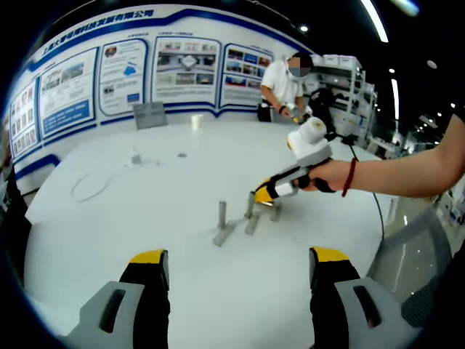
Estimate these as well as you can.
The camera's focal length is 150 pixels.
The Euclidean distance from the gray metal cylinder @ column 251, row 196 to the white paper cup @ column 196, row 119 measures 760mm.
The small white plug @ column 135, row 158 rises 43mm from the table.
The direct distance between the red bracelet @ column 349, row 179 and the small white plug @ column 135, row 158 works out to 555mm.
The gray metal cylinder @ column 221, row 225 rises 57mm from the table.
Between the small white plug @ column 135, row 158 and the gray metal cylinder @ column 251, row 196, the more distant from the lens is the small white plug.
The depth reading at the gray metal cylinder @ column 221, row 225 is 258mm.
